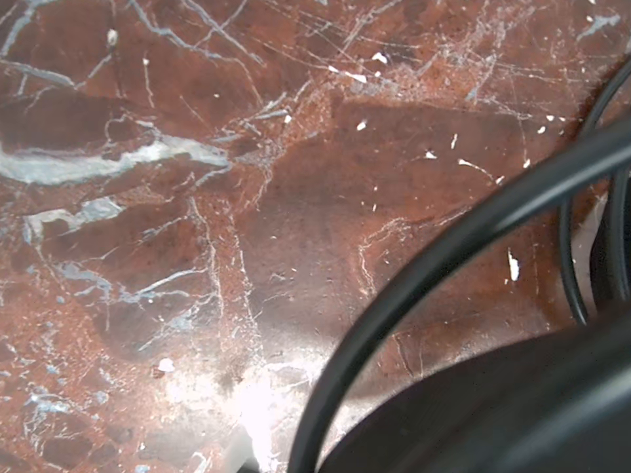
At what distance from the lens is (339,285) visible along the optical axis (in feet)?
0.646

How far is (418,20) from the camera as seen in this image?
0.192m

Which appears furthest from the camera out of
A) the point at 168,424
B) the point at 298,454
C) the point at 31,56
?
the point at 168,424

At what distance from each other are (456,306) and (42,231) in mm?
181

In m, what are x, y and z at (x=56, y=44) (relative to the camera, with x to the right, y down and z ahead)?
(-0.093, -0.063, 0.163)

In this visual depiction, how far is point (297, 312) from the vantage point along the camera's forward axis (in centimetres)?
19.4

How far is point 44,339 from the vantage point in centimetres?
17.1

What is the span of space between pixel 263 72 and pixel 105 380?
13.5cm

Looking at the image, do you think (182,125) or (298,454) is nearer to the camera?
(298,454)

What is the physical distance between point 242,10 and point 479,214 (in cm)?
13.8

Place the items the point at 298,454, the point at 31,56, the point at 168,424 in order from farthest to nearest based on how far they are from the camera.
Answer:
1. the point at 168,424
2. the point at 31,56
3. the point at 298,454

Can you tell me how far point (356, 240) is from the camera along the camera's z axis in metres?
0.196

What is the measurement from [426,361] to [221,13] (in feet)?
0.543

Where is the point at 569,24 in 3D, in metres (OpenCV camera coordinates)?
(0.110, -0.084, 0.207)

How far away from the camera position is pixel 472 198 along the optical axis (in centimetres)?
20.6

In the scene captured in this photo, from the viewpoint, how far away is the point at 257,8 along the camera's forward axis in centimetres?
17.7

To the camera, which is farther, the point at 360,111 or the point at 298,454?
the point at 360,111

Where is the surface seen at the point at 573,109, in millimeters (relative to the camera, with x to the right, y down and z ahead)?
(117, -52, 212)

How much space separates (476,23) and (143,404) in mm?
207

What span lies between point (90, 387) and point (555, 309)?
222 mm

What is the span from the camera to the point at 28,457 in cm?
17.5

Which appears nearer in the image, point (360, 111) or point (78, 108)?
point (78, 108)

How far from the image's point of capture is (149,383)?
183 millimetres
